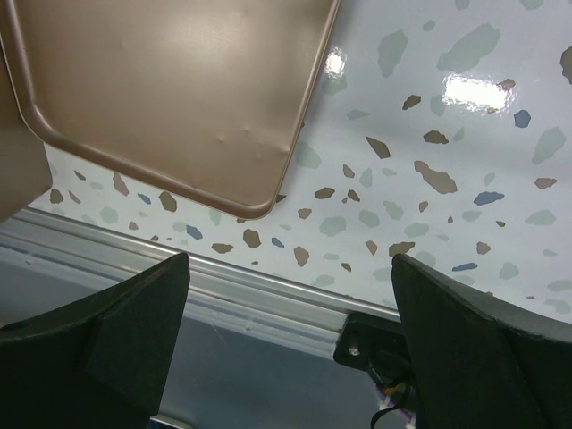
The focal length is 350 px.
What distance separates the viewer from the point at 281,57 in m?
0.187

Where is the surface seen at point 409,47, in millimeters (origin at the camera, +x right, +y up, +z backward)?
(57, 85, -172)

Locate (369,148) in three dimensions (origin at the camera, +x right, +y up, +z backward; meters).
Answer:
(0.045, 0.042, -0.208)

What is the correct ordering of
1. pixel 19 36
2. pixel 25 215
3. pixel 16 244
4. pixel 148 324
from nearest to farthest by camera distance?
pixel 148 324
pixel 19 36
pixel 25 215
pixel 16 244

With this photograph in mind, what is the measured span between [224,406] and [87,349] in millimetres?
452

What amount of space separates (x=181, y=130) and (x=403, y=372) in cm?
27.5

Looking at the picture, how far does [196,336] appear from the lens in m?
0.375

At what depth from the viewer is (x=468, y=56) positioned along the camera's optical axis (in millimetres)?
168

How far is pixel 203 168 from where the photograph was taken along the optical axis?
243 mm

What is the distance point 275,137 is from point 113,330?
0.156 m

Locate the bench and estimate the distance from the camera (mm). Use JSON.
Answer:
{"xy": [429, 116], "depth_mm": 189}

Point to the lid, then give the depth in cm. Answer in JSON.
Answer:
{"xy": [170, 97], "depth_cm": 21.7}

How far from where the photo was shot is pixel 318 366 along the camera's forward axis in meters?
0.357

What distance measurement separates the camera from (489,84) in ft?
0.569

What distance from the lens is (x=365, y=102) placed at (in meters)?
0.193

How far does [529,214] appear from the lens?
0.210m

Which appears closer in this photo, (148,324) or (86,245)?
(148,324)

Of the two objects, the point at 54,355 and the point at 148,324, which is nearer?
the point at 54,355

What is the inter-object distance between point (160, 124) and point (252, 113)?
0.066 meters
